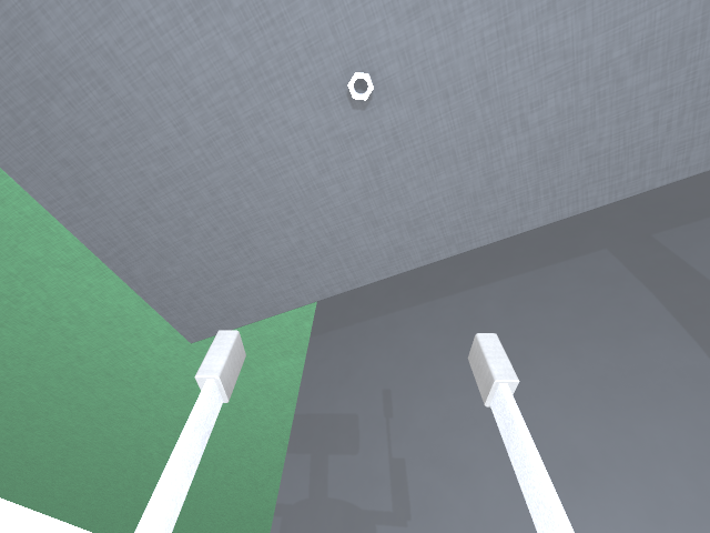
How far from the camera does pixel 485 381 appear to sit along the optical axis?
12.2cm

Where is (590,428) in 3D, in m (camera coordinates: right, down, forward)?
(0.332, 0.227, 0.434)

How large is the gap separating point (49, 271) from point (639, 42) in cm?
189.8

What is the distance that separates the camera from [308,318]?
1.437m

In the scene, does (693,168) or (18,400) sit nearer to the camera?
(693,168)

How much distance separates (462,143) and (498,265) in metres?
0.541

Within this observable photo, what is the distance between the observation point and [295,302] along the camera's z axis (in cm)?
41.4

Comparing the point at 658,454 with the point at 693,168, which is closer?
the point at 693,168

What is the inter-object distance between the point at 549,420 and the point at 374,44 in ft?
1.766

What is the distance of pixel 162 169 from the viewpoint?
0.316m

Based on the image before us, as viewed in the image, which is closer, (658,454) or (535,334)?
(658,454)

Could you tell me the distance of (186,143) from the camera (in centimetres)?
30.1

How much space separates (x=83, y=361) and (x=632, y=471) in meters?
2.253

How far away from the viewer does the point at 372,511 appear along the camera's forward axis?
0.468 m

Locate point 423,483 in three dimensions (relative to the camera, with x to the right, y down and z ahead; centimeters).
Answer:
(10.4, 32.9, 46.8)

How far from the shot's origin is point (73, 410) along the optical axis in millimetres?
1972

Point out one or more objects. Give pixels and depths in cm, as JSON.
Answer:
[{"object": "nut", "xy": [353, 90], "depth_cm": 26.2}]

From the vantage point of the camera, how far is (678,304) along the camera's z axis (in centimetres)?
51.2
